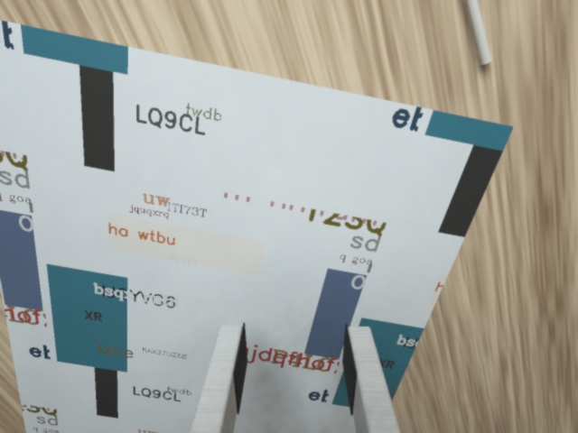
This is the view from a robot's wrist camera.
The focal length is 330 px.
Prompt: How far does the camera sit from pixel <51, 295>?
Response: 6.4 inches.

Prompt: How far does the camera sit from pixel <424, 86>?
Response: 4.8 inches.

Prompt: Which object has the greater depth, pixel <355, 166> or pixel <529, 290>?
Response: Pixel <529, 290>.

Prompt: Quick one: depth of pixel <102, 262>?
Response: 6.1 inches.

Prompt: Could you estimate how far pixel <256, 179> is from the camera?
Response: 5.4 inches.

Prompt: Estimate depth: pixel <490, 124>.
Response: 5.0 inches.

